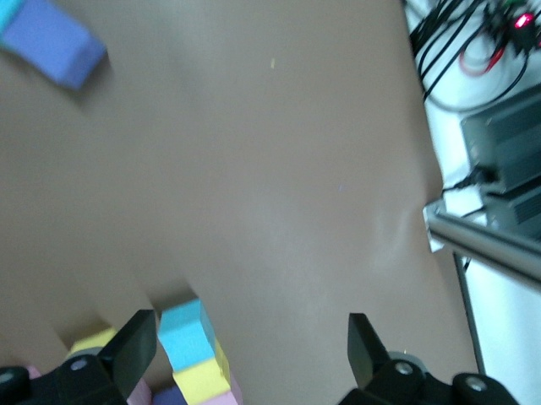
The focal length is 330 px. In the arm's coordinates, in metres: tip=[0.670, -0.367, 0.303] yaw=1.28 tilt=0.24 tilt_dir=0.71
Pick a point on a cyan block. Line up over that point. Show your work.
Cyan block: at (187, 337)
Going straight down, the gripper lands at: (221, 205)
Gap right in the image: about -0.057 m
Gap up in the image: about -0.158 m
Image right, in the arm's axes = (cos(yaw), sin(yaw)) = (cos(1.28), sin(1.28)) = (0.287, 0.958)
Image up, in the arm's axes = (-sin(yaw), cos(yaw)) = (-0.958, 0.287)
Move = gap right * image right + gap up * image up = -0.057 * (0.287, 0.958) + (-0.158) * (-0.958, 0.287) = (0.135, -0.100) m
Goal = tip + move = (0.670, -0.367) + (0.135, -0.100) = (0.805, -0.467) m
Distance to move = sqrt(0.135^2 + (-0.100)^2) = 0.168 m
Lined up to begin with (within 0.02 m)? 0.168 >= 0.02, so no
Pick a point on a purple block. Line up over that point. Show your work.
Purple block: at (42, 34)
Going straight down, the gripper lands at: (221, 205)
Gap right in the image: about -0.170 m
Gap up in the image: about 0.200 m
Image right, in the arm's axes = (cos(yaw), sin(yaw)) = (cos(1.28), sin(1.28)) = (0.287, 0.958)
Image up, in the arm's axes = (-sin(yaw), cos(yaw)) = (-0.958, 0.287)
Move = gap right * image right + gap up * image up = -0.170 * (0.287, 0.958) + 0.200 * (-0.958, 0.287) = (-0.240, -0.105) m
Goal = tip + move = (0.670, -0.367) + (-0.240, -0.105) = (0.430, -0.472) m
Distance to move = sqrt((-0.240)^2 + (-0.105)^2) = 0.262 m
Lined up to begin with (within 0.02 m)? 0.262 >= 0.02, so no
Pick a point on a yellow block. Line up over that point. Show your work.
Yellow block: at (205, 380)
Going straight down, the gripper lands at: (221, 205)
Gap right in the image: about -0.039 m
Gap up in the image: about -0.223 m
Image right, in the arm's axes = (cos(yaw), sin(yaw)) = (cos(1.28), sin(1.28)) = (0.287, 0.958)
Image up, in the arm's axes = (-sin(yaw), cos(yaw)) = (-0.958, 0.287)
Move = gap right * image right + gap up * image up = -0.039 * (0.287, 0.958) + (-0.223) * (-0.958, 0.287) = (0.202, -0.101) m
Goal = tip + move = (0.670, -0.367) + (0.202, -0.101) = (0.872, -0.468) m
Distance to move = sqrt(0.202^2 + (-0.101)^2) = 0.226 m
Lined up to begin with (within 0.02 m)? 0.226 >= 0.02, so no
